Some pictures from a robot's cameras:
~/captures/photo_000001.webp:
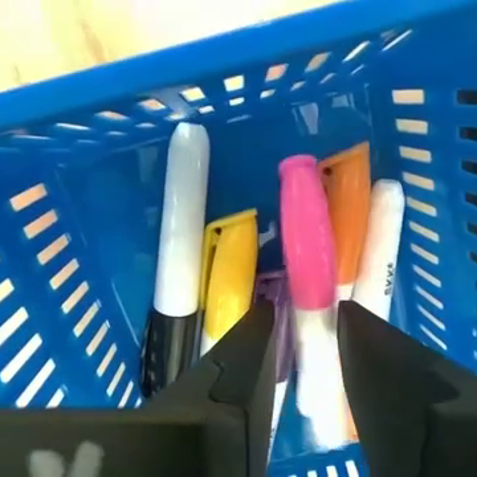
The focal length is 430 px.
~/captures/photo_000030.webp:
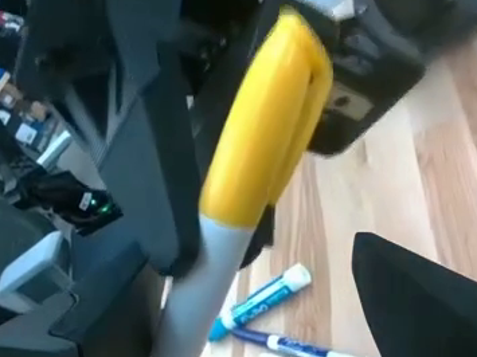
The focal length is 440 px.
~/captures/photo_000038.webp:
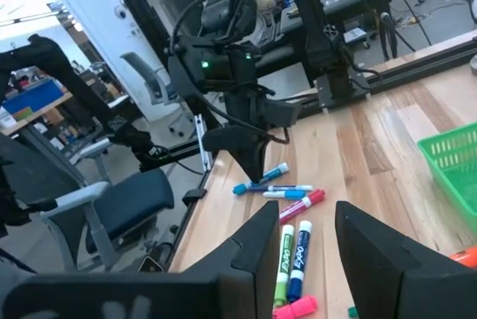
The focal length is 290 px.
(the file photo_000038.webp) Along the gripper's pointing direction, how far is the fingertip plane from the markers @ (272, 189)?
38.9 cm

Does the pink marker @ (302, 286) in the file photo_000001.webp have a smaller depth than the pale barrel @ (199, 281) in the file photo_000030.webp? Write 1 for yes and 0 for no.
0

